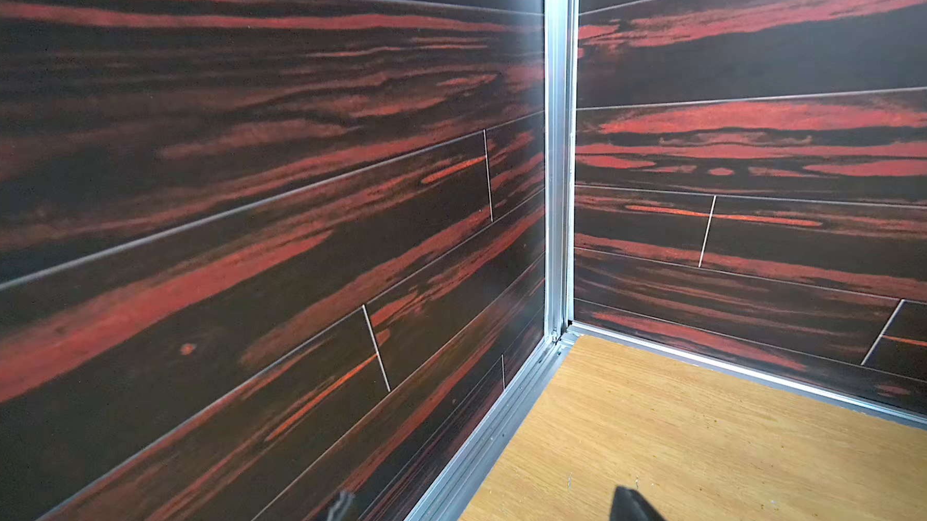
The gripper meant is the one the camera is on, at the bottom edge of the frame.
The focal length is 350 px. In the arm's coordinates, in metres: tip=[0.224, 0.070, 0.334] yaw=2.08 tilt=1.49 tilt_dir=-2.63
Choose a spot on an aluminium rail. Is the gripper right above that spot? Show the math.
Aluminium rail: pixel (453, 478)
Spot straight below the gripper: below the image
Error right in the image: about -0.064 m
Error up in the image: about 0.246 m
Image right, in the arm's axes = (cos(yaw), sin(yaw)) = (cos(2.08), sin(2.08)) = (-0.487, 0.873)
Image up, in the arm's axes = (-sin(yaw), cos(yaw)) = (-0.873, -0.487)
Move = error right * image right + error up * image up = -0.064 * (-0.487, 0.873) + 0.246 * (-0.873, -0.487) = (-0.184, -0.176) m
New position = tip + move = (0.224, 0.070) + (-0.184, -0.176) = (0.040, -0.106) m
Length of the move = sqrt((-0.184)^2 + (-0.176)^2) = 0.255 m
Lined up (within 0.02 m)? 0.255 >= 0.02, so no
